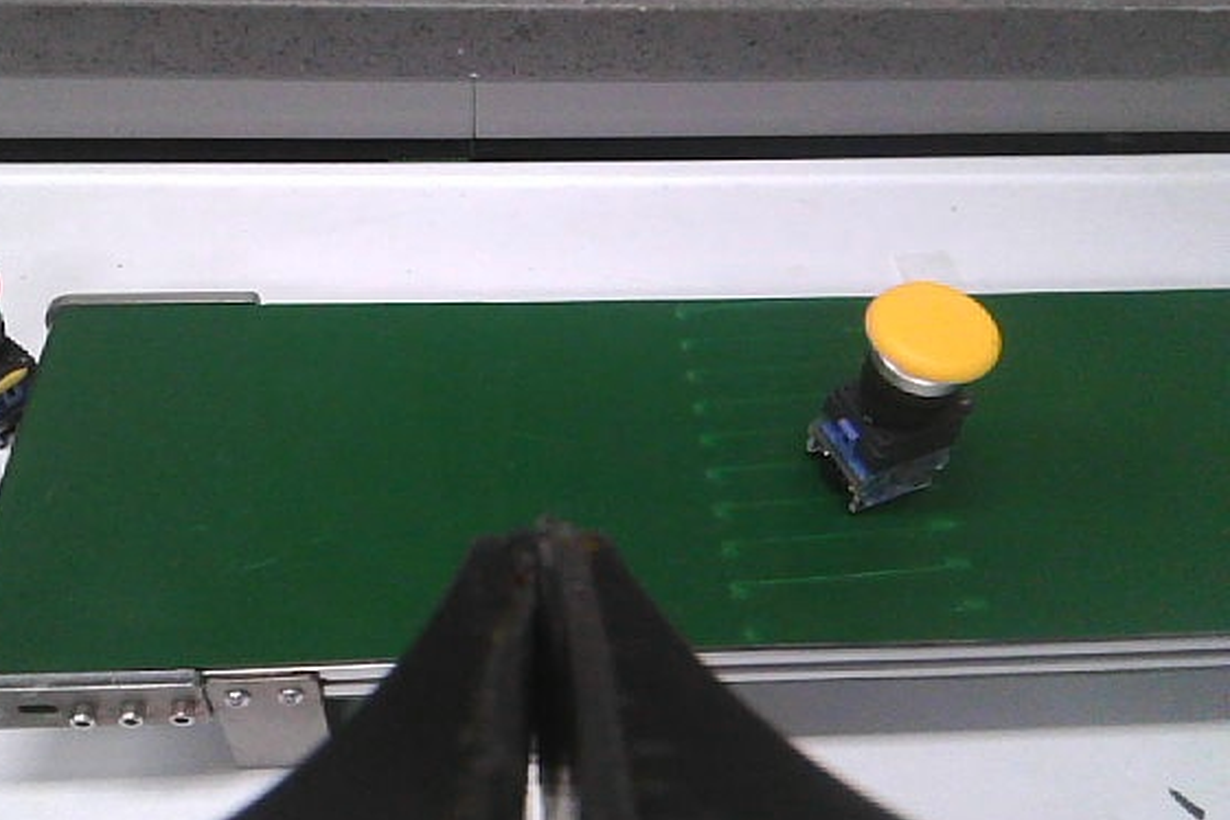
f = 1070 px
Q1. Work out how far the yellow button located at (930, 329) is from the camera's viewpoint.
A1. 322 millimeters

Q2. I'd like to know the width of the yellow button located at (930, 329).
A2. 39 millimeters

